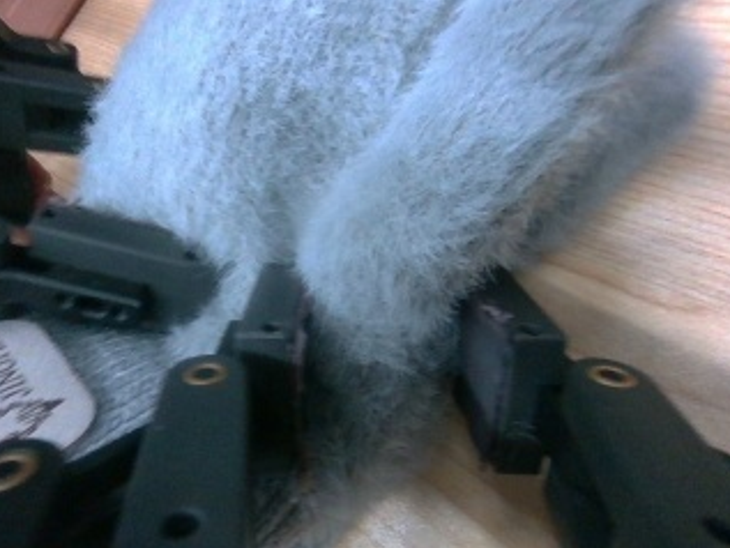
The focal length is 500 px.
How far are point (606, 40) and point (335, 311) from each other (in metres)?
0.058

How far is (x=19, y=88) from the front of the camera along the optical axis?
0.385ft

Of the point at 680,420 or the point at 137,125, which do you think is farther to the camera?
the point at 137,125

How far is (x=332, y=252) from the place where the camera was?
0.287 feet

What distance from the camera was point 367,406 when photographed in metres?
0.085

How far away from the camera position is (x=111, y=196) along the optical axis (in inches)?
3.79

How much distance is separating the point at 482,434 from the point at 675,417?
0.089ft

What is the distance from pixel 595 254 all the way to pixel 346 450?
67mm

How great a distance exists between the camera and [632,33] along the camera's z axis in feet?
0.241

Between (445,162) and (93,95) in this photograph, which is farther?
(93,95)

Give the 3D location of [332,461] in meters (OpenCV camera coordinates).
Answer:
(-0.006, 0.032, 0.085)

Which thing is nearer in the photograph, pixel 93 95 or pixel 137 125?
pixel 137 125

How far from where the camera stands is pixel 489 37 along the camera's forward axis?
0.264 ft

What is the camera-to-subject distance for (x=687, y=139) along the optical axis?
0.111m

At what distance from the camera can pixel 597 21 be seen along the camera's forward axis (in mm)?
74

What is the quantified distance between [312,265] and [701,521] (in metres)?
0.063

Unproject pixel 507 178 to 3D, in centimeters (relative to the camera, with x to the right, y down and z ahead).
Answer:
(2.2, -1.5, 7.9)
